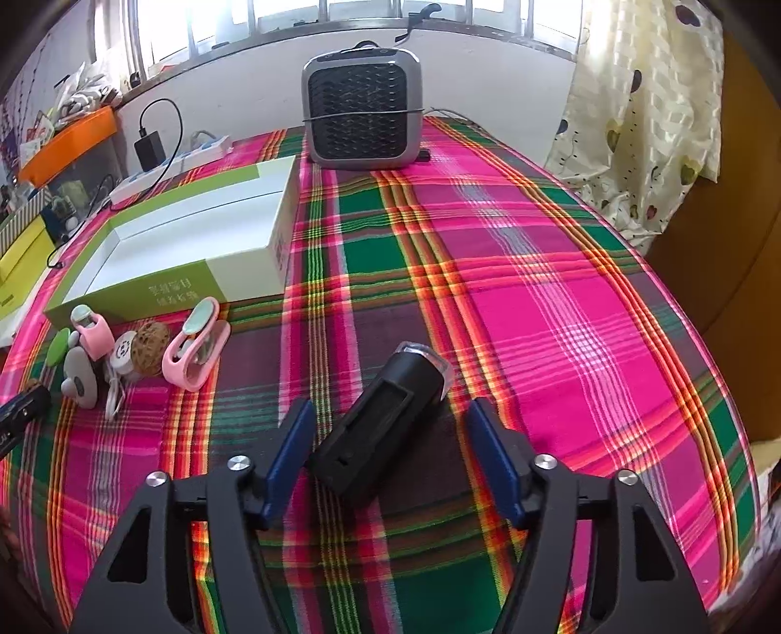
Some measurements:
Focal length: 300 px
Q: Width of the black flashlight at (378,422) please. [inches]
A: Close to 1.0 inches.
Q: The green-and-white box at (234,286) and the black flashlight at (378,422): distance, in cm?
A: Roughly 11.6 centimetres in a straight line.
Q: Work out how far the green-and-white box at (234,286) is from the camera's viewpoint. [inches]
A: Approximately 6.1 inches.
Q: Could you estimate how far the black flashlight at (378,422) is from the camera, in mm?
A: About 103 millimetres.
